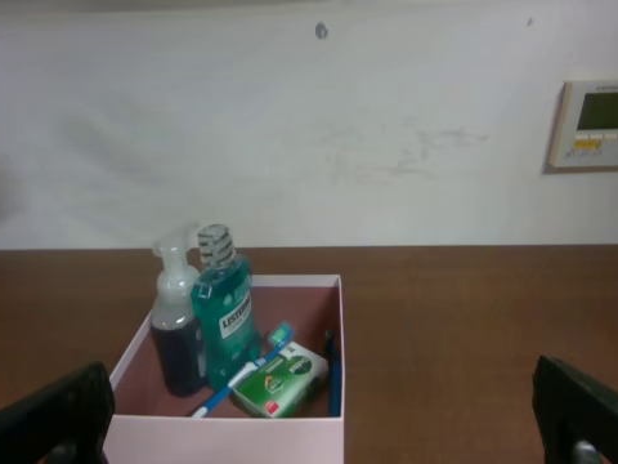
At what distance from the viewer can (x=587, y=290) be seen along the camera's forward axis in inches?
22.73

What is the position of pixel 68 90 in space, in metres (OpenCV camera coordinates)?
(-0.357, -0.210, 0.619)

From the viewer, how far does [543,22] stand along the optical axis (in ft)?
1.793

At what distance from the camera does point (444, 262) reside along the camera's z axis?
66.1 centimetres

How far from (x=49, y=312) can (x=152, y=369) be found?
26.4 cm

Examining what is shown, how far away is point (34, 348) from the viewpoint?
51.6 centimetres

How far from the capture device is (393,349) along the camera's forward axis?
1.611 ft

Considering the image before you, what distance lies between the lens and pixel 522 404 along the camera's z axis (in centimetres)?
41.5

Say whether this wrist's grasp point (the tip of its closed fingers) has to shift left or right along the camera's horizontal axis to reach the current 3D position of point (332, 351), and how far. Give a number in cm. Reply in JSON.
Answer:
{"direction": "right", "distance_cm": 2.5}

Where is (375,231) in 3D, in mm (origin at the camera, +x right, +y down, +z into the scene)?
(112, -1, 703)

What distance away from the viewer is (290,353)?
450mm

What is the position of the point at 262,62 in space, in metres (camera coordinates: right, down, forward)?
(-0.066, -0.240, 0.590)

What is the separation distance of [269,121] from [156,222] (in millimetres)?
264

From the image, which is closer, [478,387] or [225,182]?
[478,387]

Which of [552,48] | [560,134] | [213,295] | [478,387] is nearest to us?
[213,295]

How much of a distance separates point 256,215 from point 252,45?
261 mm

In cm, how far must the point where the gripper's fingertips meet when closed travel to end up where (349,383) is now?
37.8

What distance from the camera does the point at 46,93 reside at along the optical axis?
622 mm

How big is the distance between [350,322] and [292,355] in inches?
4.50

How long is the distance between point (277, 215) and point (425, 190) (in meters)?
0.244

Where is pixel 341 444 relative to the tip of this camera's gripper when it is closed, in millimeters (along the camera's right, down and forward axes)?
(24, 124, 216)

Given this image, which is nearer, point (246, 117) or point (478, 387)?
point (478, 387)

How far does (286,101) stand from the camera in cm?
61.3

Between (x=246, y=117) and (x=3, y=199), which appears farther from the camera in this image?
(x=3, y=199)

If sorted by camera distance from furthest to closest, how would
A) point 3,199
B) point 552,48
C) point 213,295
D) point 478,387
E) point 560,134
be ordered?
point 3,199 > point 560,134 > point 552,48 > point 478,387 > point 213,295

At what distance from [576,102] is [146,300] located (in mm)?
667

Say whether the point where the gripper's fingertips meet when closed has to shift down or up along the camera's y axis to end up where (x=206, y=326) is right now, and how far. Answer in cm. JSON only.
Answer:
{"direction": "down", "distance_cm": 5.6}
